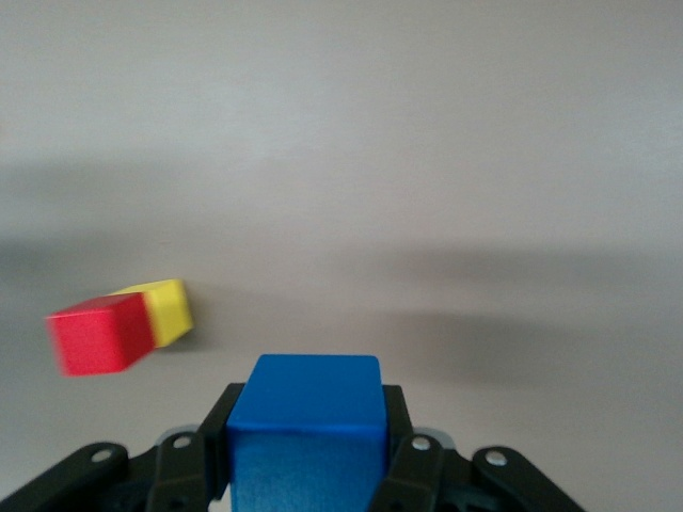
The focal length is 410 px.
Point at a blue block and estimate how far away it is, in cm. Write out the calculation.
Pixel: (306, 421)
Edge pixels: (227, 433), (386, 433)
Size in the image = 386 - 227 = 159 px
True size ≈ 4.8 cm
Depth = focal length * true size / size in the image = 410 * 4.8 / 159 = 12.4 cm
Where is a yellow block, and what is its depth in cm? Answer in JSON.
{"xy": [164, 296], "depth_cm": 36.2}
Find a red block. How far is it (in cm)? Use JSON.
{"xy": [102, 335], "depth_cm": 29.3}
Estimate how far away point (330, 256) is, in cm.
36.6
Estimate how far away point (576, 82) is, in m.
0.319
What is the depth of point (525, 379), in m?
0.365
